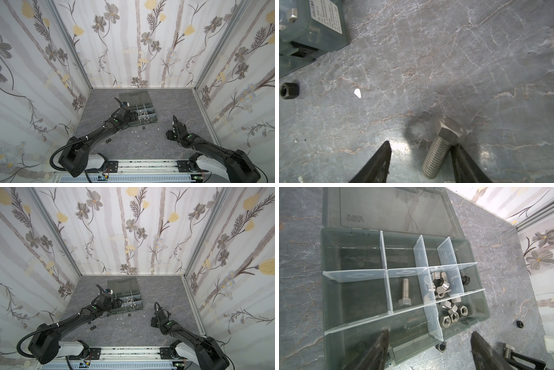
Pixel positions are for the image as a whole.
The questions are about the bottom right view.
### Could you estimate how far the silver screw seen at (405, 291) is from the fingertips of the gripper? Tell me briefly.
From the end effector fingertips to the silver screw seen at (405, 291) it is 0.120 m.

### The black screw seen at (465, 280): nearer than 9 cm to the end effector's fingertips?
no

